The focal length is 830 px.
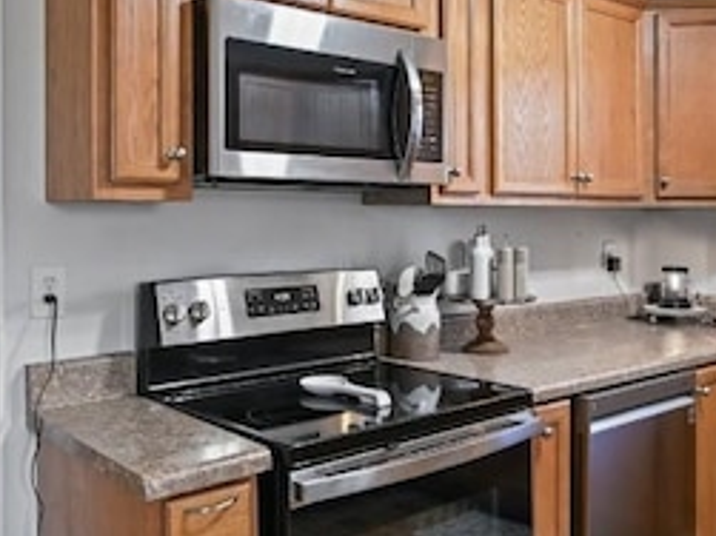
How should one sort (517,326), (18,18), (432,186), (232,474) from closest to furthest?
1. (232,474)
2. (18,18)
3. (432,186)
4. (517,326)

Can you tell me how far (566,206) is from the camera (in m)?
3.26

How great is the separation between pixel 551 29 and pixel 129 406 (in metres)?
1.95

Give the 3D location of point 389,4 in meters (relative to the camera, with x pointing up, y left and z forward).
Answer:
(0.78, -0.09, 2.39)

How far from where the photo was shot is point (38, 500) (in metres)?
2.12

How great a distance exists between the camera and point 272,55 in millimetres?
2054

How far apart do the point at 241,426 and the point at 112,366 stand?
1.67 feet

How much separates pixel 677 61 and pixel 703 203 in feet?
1.94

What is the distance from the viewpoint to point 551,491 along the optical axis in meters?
2.34

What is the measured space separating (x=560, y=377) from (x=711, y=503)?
3.15 feet

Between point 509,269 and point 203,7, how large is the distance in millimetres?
1494

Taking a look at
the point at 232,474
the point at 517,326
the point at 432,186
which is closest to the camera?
the point at 232,474

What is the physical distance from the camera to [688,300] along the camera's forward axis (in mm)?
3576

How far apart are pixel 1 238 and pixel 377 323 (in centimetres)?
114

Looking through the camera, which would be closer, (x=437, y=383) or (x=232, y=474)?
(x=232, y=474)

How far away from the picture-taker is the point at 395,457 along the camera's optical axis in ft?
6.11

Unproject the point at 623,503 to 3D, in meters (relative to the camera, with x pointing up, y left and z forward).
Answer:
(-0.69, -0.79, 2.49)

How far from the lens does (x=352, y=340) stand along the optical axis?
8.50 ft

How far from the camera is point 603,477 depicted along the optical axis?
2.43m

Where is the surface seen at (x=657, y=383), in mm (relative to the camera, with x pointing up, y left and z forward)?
(-354, -933, 2601)

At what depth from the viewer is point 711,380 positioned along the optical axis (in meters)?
2.87

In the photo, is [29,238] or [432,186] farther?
[432,186]

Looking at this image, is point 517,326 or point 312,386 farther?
point 517,326
